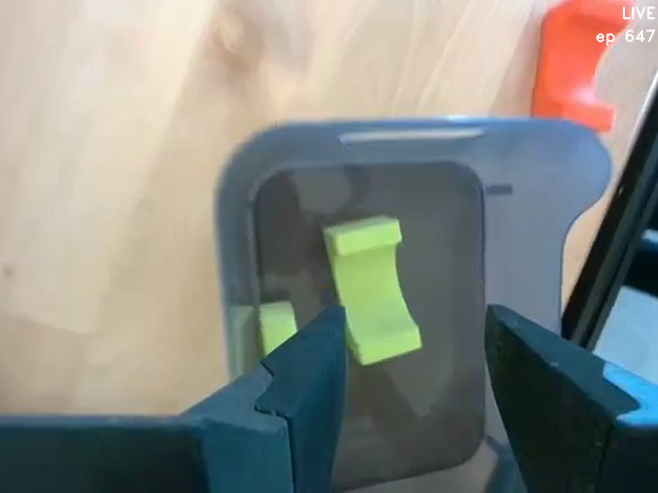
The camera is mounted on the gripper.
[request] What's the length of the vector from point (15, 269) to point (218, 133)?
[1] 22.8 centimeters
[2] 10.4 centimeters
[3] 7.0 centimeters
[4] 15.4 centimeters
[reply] 2
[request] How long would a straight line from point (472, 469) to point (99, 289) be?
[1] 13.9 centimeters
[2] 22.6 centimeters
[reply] 2
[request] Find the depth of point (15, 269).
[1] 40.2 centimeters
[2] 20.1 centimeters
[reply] 2
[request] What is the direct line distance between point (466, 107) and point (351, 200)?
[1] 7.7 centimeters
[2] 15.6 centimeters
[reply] 1
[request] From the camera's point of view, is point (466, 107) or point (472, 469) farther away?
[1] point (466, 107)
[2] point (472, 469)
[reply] 2
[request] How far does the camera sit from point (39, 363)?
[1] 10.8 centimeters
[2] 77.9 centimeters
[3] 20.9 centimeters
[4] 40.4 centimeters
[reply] 3
